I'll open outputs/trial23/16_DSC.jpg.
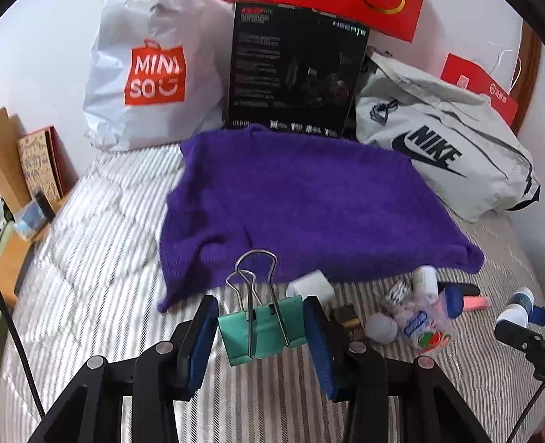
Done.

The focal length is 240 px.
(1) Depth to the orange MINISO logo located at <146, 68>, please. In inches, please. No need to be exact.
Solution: 9 in
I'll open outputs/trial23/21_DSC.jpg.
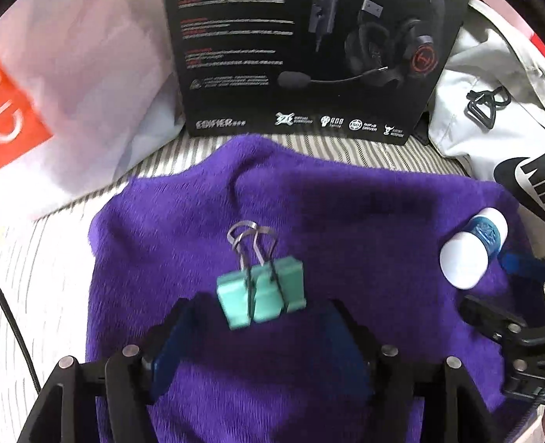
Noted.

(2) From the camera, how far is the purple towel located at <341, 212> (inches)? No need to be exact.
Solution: 5 in
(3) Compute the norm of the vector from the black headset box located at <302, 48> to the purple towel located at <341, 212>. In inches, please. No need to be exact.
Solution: 4 in
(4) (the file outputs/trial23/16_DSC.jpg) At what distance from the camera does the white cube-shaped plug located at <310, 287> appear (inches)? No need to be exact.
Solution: 7 in
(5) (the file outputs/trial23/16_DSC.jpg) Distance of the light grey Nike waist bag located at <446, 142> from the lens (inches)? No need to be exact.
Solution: 12 in
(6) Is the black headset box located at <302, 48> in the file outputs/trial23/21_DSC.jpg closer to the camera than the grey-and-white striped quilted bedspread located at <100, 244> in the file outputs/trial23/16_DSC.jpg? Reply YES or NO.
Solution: YES
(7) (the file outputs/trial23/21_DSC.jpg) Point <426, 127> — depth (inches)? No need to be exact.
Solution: 9 in
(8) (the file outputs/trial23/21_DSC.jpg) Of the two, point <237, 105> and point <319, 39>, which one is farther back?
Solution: point <237, 105>
